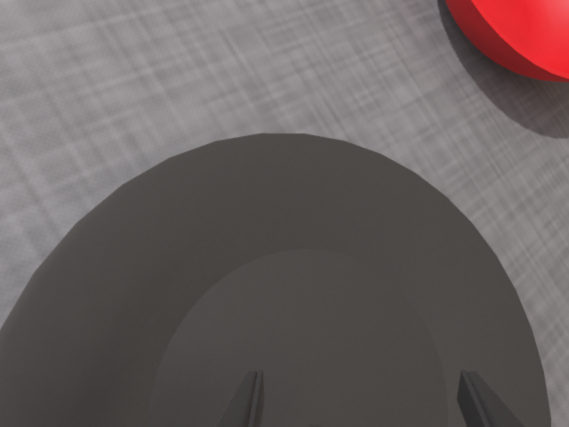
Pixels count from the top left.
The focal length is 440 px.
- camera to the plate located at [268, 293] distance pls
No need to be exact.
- ~16 cm
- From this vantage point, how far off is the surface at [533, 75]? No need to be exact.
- ~22 cm
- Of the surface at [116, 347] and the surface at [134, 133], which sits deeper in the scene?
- The surface at [134, 133]
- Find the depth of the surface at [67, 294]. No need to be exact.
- ~13 cm
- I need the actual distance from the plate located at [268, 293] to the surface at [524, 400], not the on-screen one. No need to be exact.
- ~12 cm
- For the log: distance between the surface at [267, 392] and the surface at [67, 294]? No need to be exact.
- ~7 cm
